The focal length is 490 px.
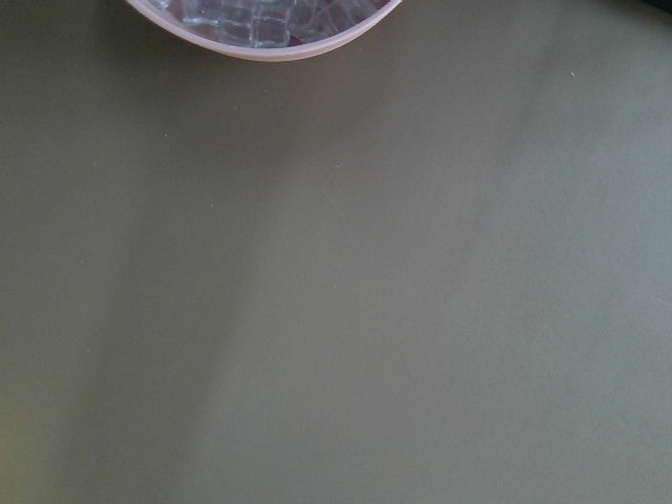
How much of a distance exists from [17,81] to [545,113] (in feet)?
1.192

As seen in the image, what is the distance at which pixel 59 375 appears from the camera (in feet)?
1.152

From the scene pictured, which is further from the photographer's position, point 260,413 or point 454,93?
point 260,413

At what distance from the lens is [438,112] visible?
1.098ft

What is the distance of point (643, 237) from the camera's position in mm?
345

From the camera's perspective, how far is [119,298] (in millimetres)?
346

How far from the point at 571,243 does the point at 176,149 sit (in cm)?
28.5

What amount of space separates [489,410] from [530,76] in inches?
9.40

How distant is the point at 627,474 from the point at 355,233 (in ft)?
0.895

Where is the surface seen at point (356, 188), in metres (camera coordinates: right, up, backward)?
(0.013, 0.043, -0.340)

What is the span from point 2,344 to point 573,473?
1.409ft

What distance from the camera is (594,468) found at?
0.361 metres

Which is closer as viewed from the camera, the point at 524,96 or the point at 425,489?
the point at 524,96

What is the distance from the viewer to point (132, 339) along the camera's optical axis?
13.74 inches

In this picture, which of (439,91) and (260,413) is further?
(260,413)

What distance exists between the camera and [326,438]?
357mm

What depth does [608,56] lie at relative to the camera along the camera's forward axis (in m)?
0.332

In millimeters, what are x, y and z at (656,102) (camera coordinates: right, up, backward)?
(221, 103, -335)

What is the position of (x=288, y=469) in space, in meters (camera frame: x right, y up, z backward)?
(-0.036, -0.163, -0.359)

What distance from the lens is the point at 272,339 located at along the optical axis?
35.0 centimetres

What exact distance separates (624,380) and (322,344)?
22.2 cm
